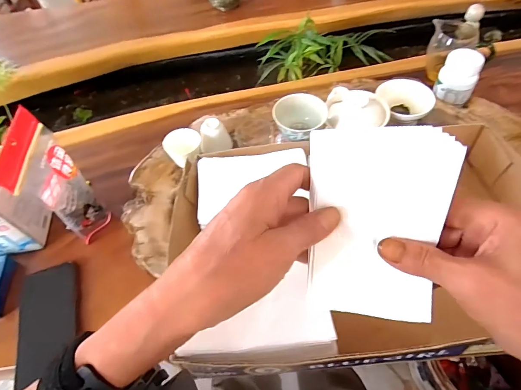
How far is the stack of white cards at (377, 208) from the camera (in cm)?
24.4
